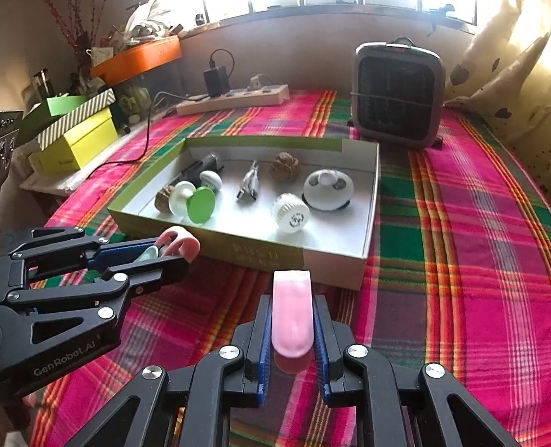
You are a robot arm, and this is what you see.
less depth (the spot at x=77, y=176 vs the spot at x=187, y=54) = the spot at x=77, y=176
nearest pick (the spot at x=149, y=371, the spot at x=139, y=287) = the spot at x=149, y=371
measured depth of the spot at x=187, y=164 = 0.322 metres
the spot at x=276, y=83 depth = 0.592 metres
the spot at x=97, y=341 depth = 0.078 metres
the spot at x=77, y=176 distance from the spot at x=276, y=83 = 0.531 metres
